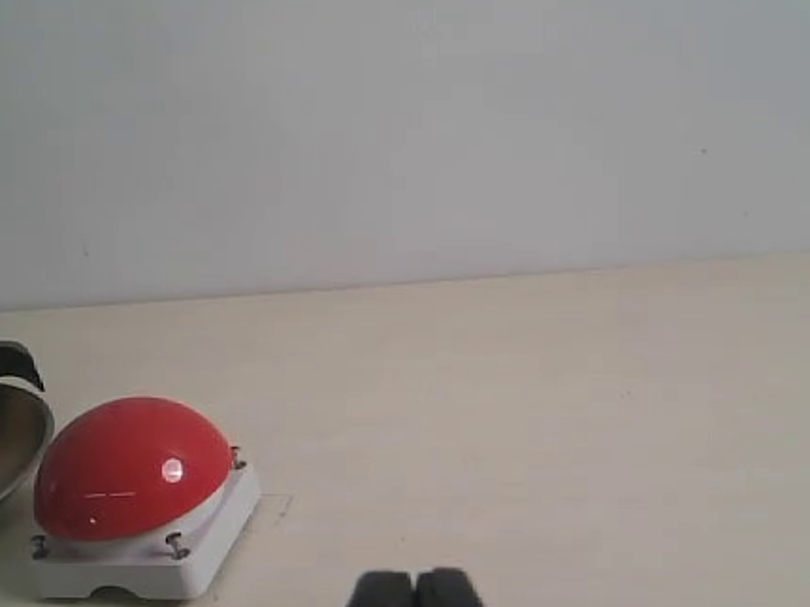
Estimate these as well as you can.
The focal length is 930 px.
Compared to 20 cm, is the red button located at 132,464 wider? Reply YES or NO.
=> NO.
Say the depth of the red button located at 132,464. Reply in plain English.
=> In this image, the depth of the red button located at 132,464 is roughly 0.411 m.
